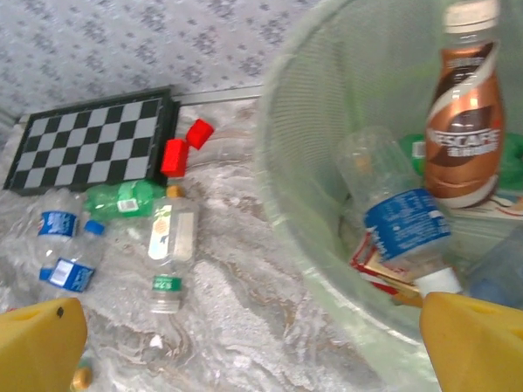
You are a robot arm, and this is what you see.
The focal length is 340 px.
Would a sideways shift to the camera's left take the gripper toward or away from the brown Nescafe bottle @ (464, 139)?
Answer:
Away from.
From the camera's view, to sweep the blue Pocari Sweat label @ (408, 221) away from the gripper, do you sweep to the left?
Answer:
No.
